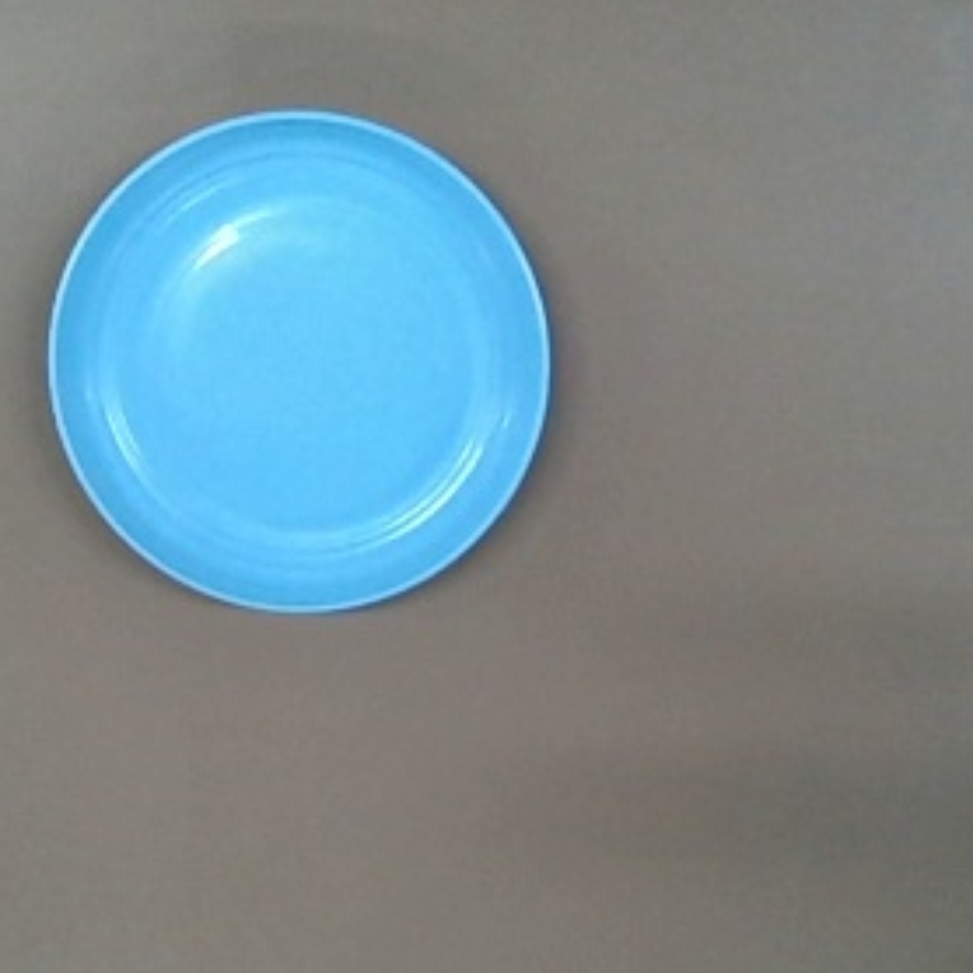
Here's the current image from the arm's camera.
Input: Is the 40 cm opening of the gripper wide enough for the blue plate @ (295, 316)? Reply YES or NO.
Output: YES
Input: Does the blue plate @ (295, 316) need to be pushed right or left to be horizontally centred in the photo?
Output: Right
